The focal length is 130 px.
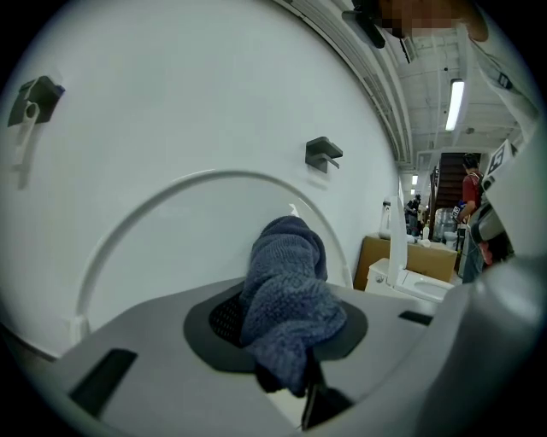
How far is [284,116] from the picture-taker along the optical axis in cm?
43.7

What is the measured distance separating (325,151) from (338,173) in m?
0.22

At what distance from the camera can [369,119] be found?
45.08 inches

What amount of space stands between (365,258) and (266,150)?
1174 millimetres

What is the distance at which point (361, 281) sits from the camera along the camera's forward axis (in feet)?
3.14

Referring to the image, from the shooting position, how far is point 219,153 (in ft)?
1.06

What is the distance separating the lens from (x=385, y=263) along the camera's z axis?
0.72 m

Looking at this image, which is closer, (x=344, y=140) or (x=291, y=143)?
(x=291, y=143)

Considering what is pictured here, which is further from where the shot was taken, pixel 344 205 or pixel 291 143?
pixel 344 205

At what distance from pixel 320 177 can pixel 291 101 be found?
376 mm

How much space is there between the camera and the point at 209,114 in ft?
0.95

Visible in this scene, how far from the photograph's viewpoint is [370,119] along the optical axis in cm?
116.9

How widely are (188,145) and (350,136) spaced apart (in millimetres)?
1041

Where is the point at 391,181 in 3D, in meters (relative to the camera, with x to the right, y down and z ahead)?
(2.301, -0.688, 1.954)

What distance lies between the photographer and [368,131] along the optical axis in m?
1.08

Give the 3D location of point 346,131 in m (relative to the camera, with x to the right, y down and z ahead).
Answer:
(0.523, -0.612, 0.747)

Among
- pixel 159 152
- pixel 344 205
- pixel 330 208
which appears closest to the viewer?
pixel 159 152
